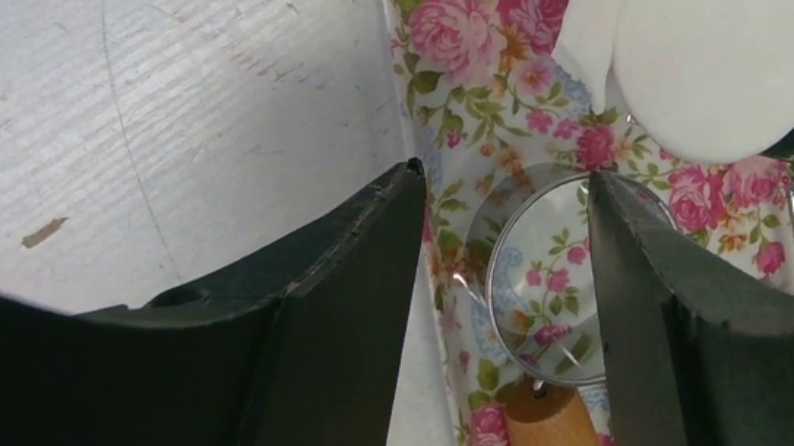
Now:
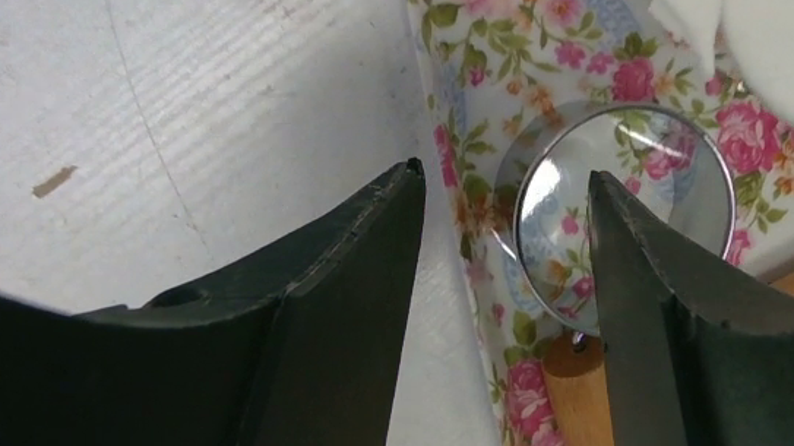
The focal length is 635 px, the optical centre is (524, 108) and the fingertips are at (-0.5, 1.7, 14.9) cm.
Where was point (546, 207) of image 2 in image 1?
[512, 260]
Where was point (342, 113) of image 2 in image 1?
[326, 170]
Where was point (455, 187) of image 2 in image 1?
[430, 243]
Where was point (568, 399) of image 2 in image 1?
[527, 443]
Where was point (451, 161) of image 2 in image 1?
[427, 218]
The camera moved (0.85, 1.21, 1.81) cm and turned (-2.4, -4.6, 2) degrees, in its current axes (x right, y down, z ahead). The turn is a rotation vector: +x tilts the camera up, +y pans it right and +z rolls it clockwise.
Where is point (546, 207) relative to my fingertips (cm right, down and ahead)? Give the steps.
Same point in image 1: (512, 260)
Lens distortion: small
With the camera's turn undone = (512, 260) rotated by (2.4, 4.6, -2) degrees = (568, 232)
Shift in y = 232 - 207 = 25 px
Pixels from centre = 232 - 108 = 124 px
Depth = (focal length * move down - pixels from centre * move ahead) / shift = (635 * 1.21 - 124 * 1.81) / 25 = (768.35 - 224.44) / 25 = 543.91 / 25 = 21.8 cm
Right of the camera = (x - centre x) * depth / focal length = (546 - 524) * 21.8 / 635 = 0.8 cm
Down from the camera = (y - centre y) * depth / focal length = (207 - 108) * 21.8 / 635 = 3.4 cm
Offset = (right, down, depth) - fingertips = (0.8, 3.4, 21.8) - (-0.5, 1.7, 14.9) = (1.3, 1.7, 6.9) cm
Would closing now pinch that exact spot? no
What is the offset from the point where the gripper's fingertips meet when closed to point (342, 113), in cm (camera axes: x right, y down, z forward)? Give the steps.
Same point in image 1: (326, 170)
Lens distortion: small
With the camera's turn undone = (326, 170) rotated by (2.4, 4.6, -2) degrees = (383, 148)
Shift in x = 383 - 342 = 41 px
Pixels from centre = 383 - 524 = -141 px
Depth = (focal length * move right - pixels from centre * move ahead) / shift = (635 * 0.85 - (-141) * 1.81) / 41 = (539.75 - (-255.21)) / 41 = 794.96 / 41 = 19.4 cm
Right of the camera = (x - centre x) * depth / focal length = (342 - 524) * 19.4 / 635 = -5.6 cm
Down from the camera = (y - centre y) * depth / focal length = (113 - 108) * 19.4 / 635 = 0.2 cm
Offset = (right, down, depth) - fingertips = (-5.6, 0.2, 19.4) - (-0.5, 1.7, 14.9) = (-5.1, -1.5, 4.5) cm
Would closing now pinch that exact spot? no
